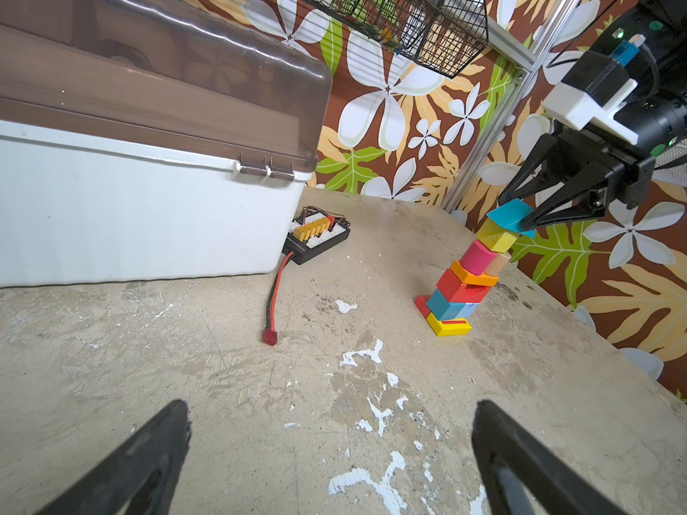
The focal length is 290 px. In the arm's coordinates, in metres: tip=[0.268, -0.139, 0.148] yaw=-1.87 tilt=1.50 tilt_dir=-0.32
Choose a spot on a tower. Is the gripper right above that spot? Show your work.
Tower: at (462, 286)
Where the gripper would land: below the picture
Offset right in the picture ≈ 0.198 m
Offset up in the picture ≈ 0.233 m
Picture right, in the arm's axes = (cos(yaw), sin(yaw)) = (cos(-1.87), sin(-1.87)) = (-0.295, -0.956)
Picture up, in the arm's axes = (-sin(yaw), cos(yaw)) = (0.956, -0.295)
Move = offset right × picture right + offset up × picture up = 0.198 × (-0.295, -0.956) + 0.233 × (0.956, -0.295) = (0.164, -0.258) m
Target = tip + move = (0.268, -0.139) + (0.164, -0.258) = (0.432, -0.397) m
Distance to move = √(0.164² + (-0.258)²) = 0.306 m
Lined up (within 0.02 m)? 0.306 ≥ 0.02, so no
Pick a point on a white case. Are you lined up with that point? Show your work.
White case: at (98, 200)
Where the gripper would land: below the picture
Offset right in the picture ≈ -0.165 m
Offset up in the picture ≈ 0.151 m
Picture right, in the arm's axes = (cos(yaw), sin(yaw)) = (cos(-1.87), sin(-1.87)) = (-0.295, -0.956)
Picture up, in the arm's axes = (-sin(yaw), cos(yaw)) = (0.956, -0.295)
Move = offset right × picture right + offset up × picture up = -0.165 × (-0.295, -0.956) + 0.151 × (0.956, -0.295) = (0.193, 0.113) m
Target = tip + move = (0.268, -0.139) + (0.193, 0.113) = (0.461, -0.026) m
Distance to move = √(0.193² + 0.113²) = 0.224 m
Lined up (within 0.02 m)? 0.224 ≥ 0.02, so no
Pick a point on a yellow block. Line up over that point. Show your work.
Yellow block: at (497, 237)
Where the gripper would land: below the picture
Offset right in the picture ≈ 0.202 m
Offset up in the picture ≈ 0.234 m
Picture right, in the arm's axes = (cos(yaw), sin(yaw)) = (cos(-1.87), sin(-1.87)) = (-0.295, -0.956)
Picture up, in the arm's axes = (-sin(yaw), cos(yaw)) = (0.956, -0.295)
Move = offset right × picture right + offset up × picture up = 0.202 × (-0.295, -0.956) + 0.234 × (0.956, -0.295) = (0.164, -0.262) m
Target = tip + move = (0.268, -0.139) + (0.164, -0.262) = (0.432, -0.401) m
Distance to move = √(0.164² + (-0.262)²) = 0.309 m
Lined up to begin with (within 0.02 m)? 0.309 ≥ 0.02, so no
